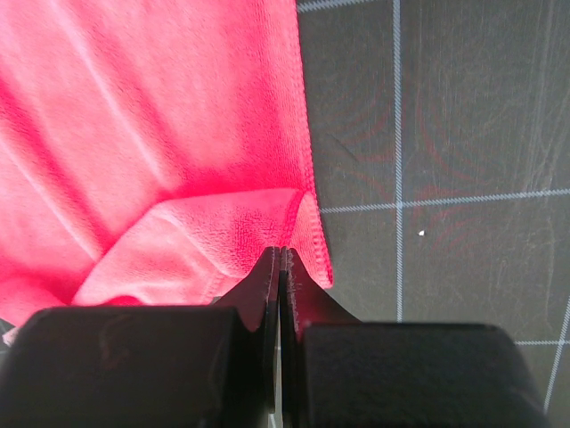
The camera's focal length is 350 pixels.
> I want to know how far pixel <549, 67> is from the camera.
167 mm.
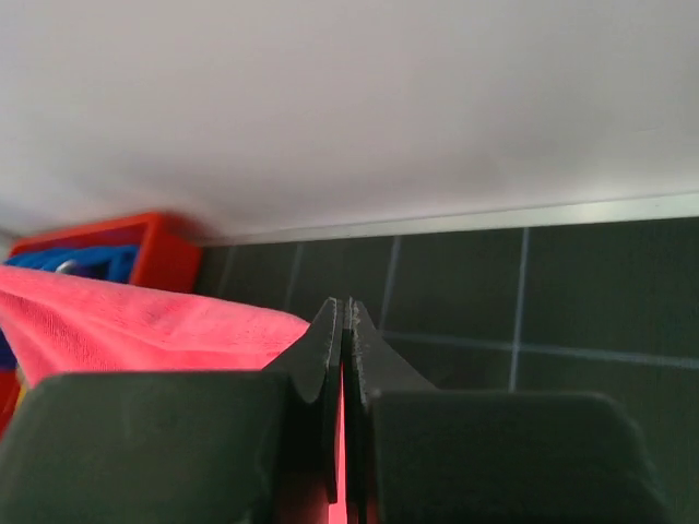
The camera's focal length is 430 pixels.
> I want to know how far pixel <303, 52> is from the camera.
207 mm.
